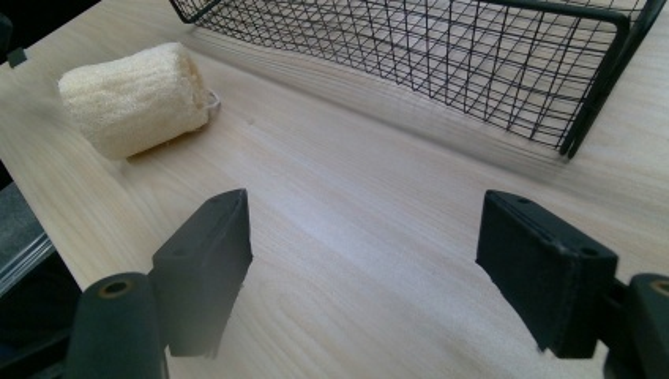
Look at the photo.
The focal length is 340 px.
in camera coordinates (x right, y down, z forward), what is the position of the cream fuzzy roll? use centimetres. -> [-12.8, -6.1, 22.1]
